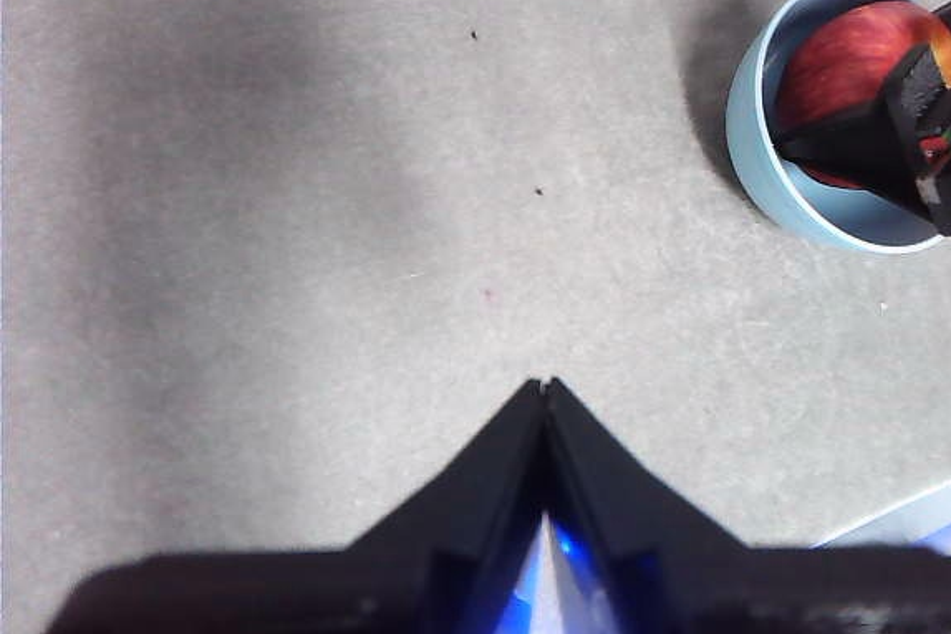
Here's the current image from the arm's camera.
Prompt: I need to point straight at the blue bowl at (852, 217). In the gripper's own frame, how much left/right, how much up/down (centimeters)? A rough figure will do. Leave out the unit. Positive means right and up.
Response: [14, -4]

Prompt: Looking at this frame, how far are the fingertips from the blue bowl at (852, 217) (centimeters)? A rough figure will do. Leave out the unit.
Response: 27

